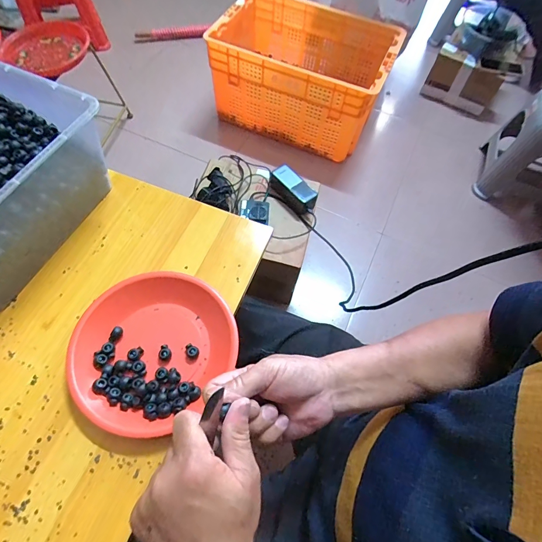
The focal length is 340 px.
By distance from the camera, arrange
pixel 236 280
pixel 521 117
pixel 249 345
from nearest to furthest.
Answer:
pixel 236 280 → pixel 249 345 → pixel 521 117

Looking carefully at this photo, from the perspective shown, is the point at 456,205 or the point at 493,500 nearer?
the point at 493,500

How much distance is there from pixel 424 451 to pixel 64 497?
364 millimetres

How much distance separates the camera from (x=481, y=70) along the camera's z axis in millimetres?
1339

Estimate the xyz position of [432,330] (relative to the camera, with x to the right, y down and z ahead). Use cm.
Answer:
(17.9, 6.6, 37.8)

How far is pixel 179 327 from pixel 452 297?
936mm

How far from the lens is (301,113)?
3.737 feet

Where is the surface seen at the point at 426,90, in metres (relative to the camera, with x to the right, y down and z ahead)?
(0.663, -0.767, 1.455)

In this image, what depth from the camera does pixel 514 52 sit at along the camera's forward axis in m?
1.54

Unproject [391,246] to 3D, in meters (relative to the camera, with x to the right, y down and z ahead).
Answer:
(0.408, -0.084, 1.157)

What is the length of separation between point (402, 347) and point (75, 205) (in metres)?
0.47

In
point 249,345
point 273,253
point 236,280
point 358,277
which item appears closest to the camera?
point 236,280

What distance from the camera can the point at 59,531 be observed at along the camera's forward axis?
347 millimetres

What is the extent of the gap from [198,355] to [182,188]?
1021 millimetres

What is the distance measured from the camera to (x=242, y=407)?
28.4 cm

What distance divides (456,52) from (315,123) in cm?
76.2

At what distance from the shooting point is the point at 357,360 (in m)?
0.34

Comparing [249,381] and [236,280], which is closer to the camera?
[249,381]

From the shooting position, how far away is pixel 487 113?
152.6 centimetres

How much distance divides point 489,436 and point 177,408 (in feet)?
0.98

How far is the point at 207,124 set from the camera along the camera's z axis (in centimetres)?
147.0

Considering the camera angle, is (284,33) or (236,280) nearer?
(236,280)

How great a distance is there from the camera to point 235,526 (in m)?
0.25
